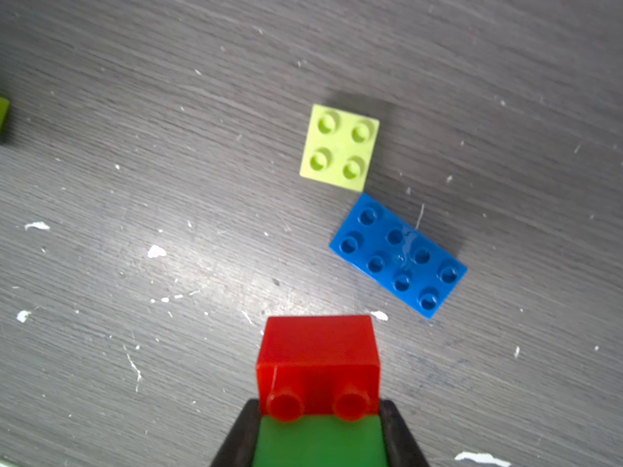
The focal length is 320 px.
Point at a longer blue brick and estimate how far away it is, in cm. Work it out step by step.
Location: (399, 255)
Opposite edges: (345, 219), (449, 294)
Size in the image = sqrt((449 - 345)^2 + (294 - 219)^2) = 128 px
Physical size: about 6.3 cm
Depth = focal length * physical size / size in the image = 320 * 6.3 / 128 = 15.8 cm
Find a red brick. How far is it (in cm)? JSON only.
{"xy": [317, 356], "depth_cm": 7.8}
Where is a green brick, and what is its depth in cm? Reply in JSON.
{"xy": [317, 458], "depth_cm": 7.2}
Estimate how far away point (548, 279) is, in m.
0.174
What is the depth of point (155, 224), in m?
0.188
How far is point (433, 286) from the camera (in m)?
0.161
